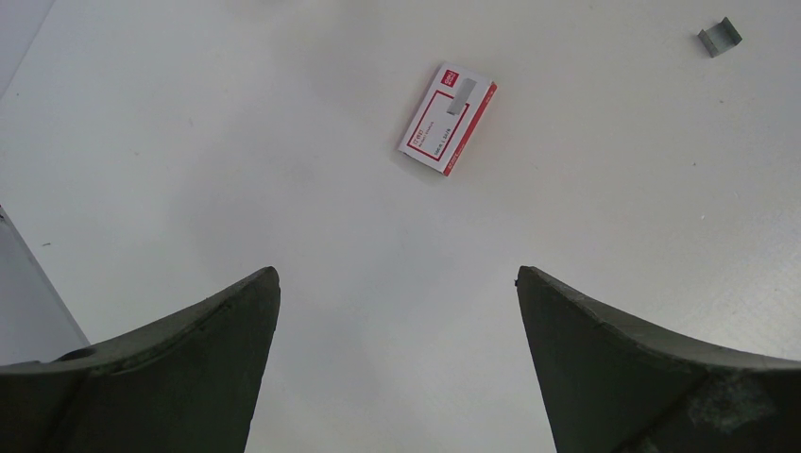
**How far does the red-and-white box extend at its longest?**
A ruler laid along the red-and-white box would read about 2.7 inches.

